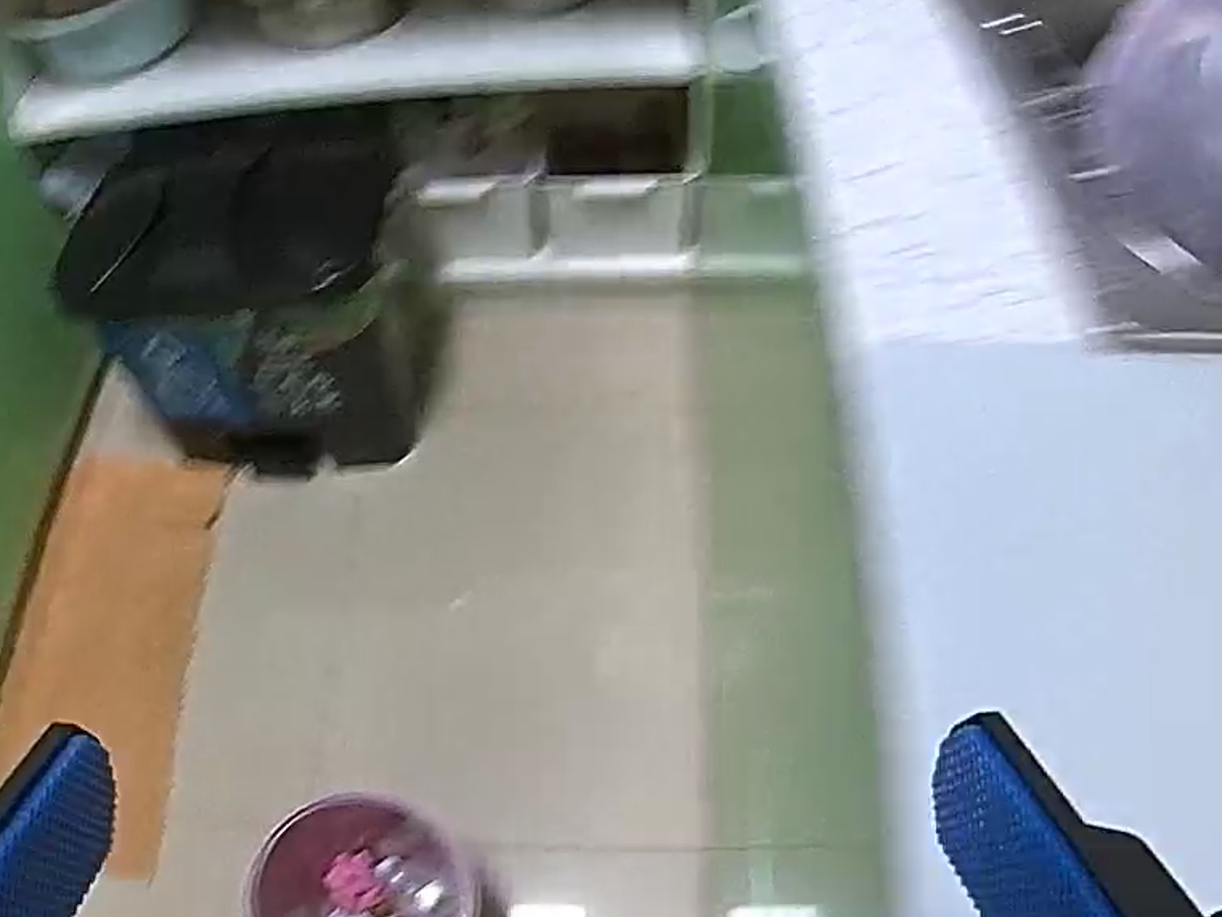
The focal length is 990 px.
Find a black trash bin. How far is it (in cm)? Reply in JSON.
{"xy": [254, 272], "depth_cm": 104.9}
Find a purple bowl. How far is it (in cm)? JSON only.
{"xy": [280, 896], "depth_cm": 87.3}
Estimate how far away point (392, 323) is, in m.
1.214
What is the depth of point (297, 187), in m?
1.132
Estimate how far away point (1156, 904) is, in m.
0.069
